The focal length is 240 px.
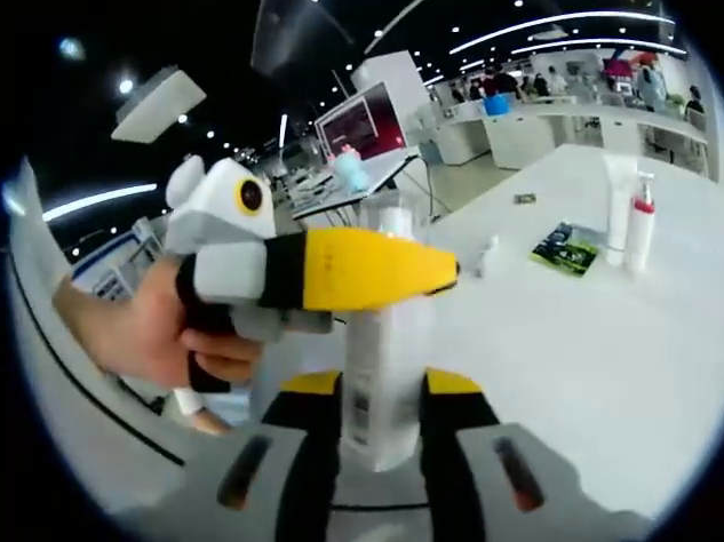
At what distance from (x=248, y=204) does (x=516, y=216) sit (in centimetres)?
55.4

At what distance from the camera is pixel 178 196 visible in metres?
0.114

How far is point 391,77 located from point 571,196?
14.493 feet

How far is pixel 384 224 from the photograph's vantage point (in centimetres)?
9.4

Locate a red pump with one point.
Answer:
(642,231)

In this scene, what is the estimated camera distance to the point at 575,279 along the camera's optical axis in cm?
26.6

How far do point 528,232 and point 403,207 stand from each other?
456 mm

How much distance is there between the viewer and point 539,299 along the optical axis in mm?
288

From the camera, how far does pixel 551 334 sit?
23.5 cm

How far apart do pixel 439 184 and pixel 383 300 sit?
342.5 centimetres

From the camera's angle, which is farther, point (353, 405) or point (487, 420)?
point (353, 405)

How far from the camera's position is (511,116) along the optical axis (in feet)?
6.320

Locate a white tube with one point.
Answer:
[620, 207]

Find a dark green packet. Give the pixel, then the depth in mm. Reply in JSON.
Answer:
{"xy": [566, 248], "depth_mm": 315}

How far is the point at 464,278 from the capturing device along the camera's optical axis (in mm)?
406

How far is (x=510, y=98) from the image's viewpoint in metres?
2.287

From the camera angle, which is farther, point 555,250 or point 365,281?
point 555,250

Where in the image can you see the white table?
(591, 363)

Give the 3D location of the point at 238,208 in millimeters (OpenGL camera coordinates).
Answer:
(-77, 38, -131)

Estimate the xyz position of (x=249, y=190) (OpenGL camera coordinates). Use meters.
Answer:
(-0.075, 0.053, -0.141)

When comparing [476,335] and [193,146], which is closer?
[476,335]
